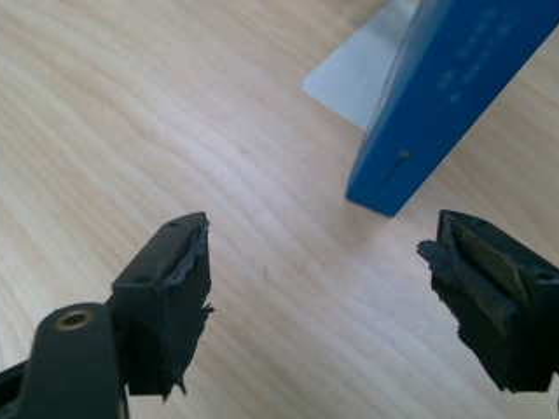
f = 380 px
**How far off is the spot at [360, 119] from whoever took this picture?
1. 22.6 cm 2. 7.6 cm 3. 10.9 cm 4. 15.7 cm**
1

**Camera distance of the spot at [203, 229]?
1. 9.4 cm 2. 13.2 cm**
1

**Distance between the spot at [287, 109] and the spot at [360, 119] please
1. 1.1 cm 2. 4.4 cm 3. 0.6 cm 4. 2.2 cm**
2

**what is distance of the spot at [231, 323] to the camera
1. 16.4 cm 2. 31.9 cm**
1

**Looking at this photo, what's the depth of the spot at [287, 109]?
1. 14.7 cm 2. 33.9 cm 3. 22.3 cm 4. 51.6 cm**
3

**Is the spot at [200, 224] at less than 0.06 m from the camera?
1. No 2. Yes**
1

